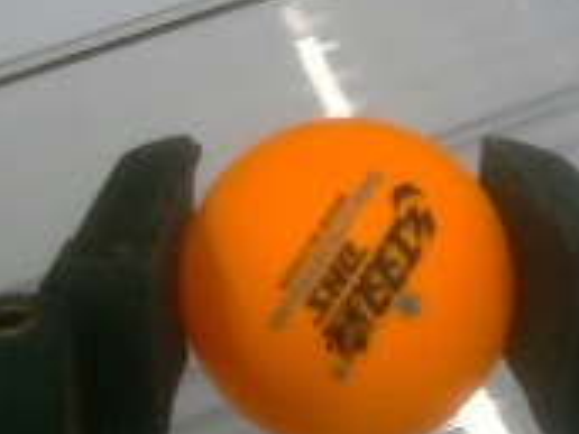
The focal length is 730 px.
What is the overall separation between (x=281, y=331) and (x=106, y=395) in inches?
0.72

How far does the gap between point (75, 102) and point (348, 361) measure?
5.89 inches

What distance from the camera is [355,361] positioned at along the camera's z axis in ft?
0.248

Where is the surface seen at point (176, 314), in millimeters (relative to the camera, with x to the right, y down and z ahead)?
(-13, 11, 82)

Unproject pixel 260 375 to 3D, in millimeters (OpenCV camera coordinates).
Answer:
(-3, 16, 78)

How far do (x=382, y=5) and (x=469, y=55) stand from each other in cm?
3.0

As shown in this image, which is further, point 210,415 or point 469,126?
point 469,126

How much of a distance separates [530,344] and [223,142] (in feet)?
0.407

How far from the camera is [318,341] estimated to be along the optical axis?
0.248ft

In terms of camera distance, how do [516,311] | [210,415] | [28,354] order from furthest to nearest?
[210,415] > [516,311] > [28,354]

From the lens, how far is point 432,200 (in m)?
0.081

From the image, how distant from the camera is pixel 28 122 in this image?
0.200m

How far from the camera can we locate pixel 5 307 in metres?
0.069

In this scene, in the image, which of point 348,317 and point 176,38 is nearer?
point 348,317

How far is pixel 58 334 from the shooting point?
0.216 feet

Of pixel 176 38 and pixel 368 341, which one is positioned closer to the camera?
pixel 368 341

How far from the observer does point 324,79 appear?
0.658ft

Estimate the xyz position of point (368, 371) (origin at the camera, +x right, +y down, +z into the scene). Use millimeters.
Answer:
(8, 15, 76)

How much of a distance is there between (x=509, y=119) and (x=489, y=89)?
0.010 metres

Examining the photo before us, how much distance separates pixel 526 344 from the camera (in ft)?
0.276

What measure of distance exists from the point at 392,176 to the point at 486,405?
99mm

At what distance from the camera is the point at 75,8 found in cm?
22.1

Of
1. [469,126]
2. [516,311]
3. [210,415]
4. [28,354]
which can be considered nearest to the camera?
[28,354]
